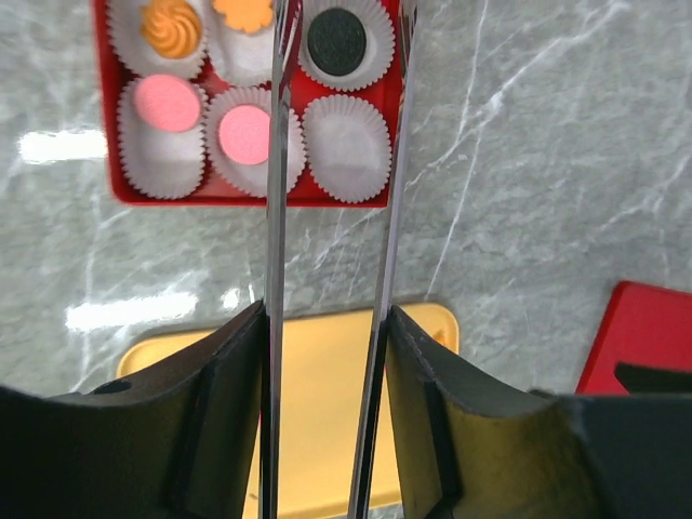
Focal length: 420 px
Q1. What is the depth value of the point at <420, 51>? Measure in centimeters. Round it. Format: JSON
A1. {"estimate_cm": 35}

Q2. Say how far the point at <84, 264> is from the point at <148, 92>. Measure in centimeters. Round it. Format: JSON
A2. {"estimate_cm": 15}

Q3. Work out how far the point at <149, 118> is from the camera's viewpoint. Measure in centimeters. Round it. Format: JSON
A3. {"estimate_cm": 30}

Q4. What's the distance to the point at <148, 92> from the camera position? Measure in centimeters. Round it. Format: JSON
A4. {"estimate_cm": 29}

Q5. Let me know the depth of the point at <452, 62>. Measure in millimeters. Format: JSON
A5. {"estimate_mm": 356}

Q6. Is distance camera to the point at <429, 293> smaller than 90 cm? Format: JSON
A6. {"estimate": true}

